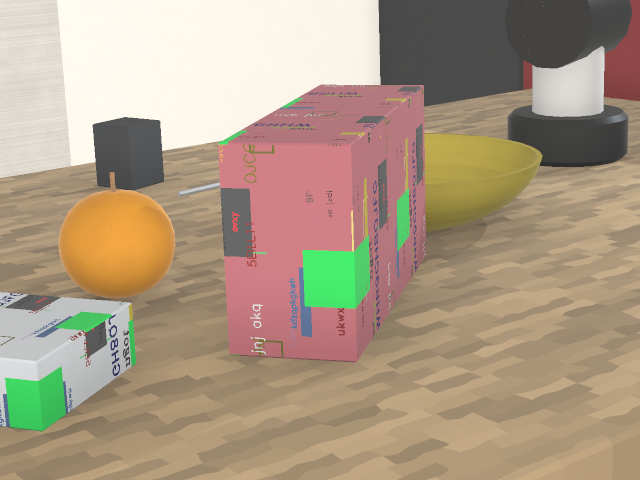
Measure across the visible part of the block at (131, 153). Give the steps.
Real size ≈ 4.7 cm
Opposite edges: (95, 156), (161, 151)
Apparent size = √((161 - 95)² + (156 - 151)²) = 66 px
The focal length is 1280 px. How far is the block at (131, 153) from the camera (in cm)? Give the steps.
Depth = focal length · real size / apparent size = 1280 · 4.7 / 66 = 91.2 cm
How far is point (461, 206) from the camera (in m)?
0.736
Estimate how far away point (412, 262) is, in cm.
68.3
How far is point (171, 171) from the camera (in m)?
0.980
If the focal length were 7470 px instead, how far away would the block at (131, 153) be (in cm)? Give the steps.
Depth = focal length · real size / apparent size = 7470 · 4.7 / 66 = 532.0 cm
